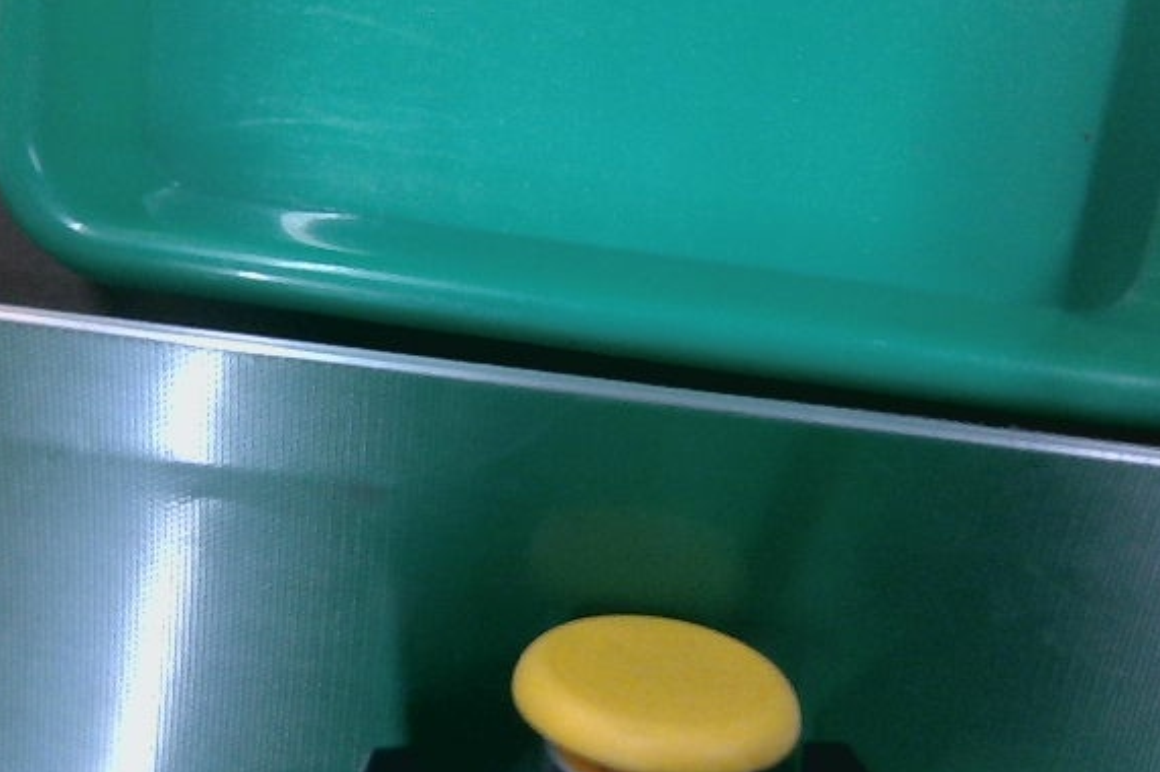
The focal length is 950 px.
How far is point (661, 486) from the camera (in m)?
0.145
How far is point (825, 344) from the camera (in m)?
0.178
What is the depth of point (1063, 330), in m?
0.189
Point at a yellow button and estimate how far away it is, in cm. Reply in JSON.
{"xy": [647, 695], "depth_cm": 12.8}
